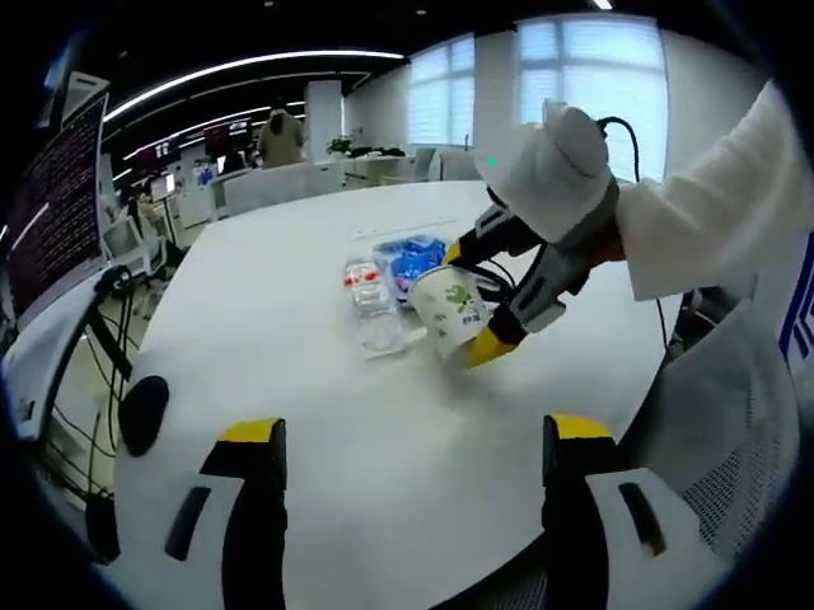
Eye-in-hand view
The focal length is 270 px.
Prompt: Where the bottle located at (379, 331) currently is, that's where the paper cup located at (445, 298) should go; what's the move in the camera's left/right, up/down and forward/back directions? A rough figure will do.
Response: left by 7 cm / down by 4 cm / forward by 7 cm

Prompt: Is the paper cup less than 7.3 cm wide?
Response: yes

